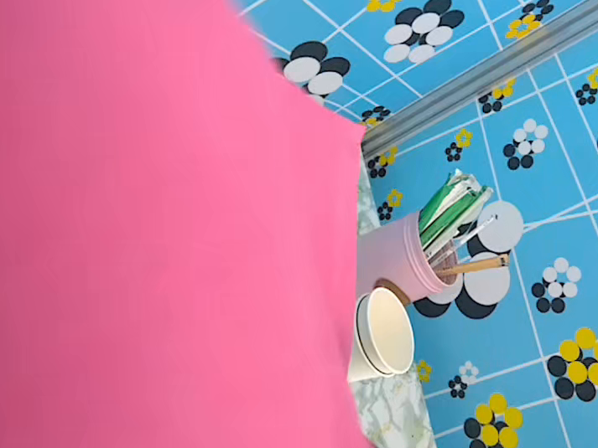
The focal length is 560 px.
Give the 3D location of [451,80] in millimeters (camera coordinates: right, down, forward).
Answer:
(263, -230, 916)

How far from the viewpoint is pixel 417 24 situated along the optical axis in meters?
0.77

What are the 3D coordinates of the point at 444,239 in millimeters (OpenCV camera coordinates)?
(202, 17, 751)

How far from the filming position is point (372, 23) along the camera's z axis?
75.5 centimetres

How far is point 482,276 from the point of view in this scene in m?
0.88

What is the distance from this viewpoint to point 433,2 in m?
0.74

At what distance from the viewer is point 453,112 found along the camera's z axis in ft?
3.09

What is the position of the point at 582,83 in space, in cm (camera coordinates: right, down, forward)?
(43.8, -20.3, 80.7)

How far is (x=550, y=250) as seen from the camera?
0.82m

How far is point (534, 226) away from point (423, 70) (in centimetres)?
28.9

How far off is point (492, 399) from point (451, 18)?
0.54 metres

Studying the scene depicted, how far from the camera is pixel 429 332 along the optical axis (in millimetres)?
929

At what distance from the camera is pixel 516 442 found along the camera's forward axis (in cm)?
82.4

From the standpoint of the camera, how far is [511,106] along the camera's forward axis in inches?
34.55
